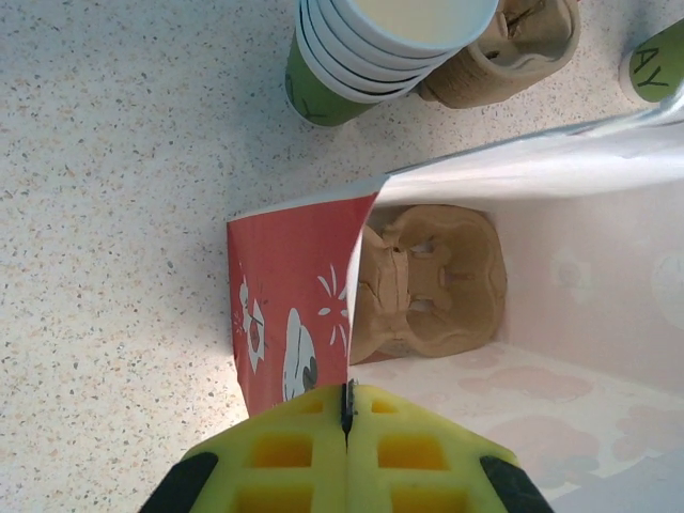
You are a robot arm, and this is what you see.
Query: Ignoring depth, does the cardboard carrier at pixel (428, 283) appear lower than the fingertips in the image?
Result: no
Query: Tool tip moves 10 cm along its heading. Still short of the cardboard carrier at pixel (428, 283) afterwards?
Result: yes
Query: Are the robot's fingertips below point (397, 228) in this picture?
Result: yes
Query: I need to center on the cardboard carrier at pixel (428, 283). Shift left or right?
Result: right
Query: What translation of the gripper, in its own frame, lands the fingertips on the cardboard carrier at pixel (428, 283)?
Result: 6.9 cm right / 11.4 cm down / 24.7 cm forward
